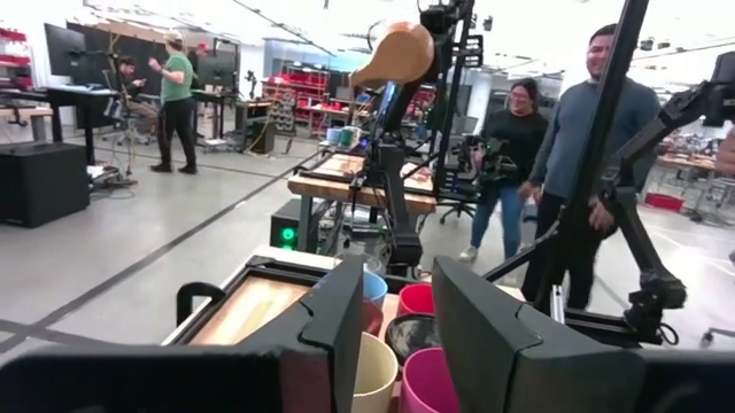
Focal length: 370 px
1. Along the tool's pointing axis, how far past the tip is the blue cup seen at 373,282?
A. 169 millimetres B. 319 millimetres C. 604 millimetres
B
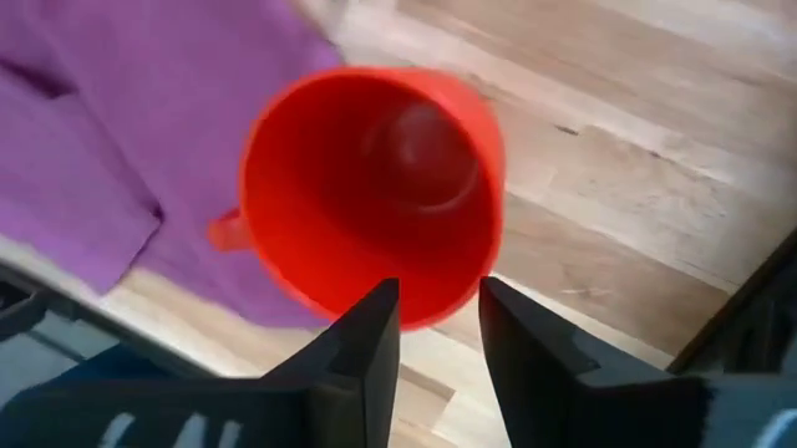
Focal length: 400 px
2. Along the tool's pointing axis, how far past the tip is the red mug?
A. 98 millimetres B. 46 millimetres C. 208 millimetres
A
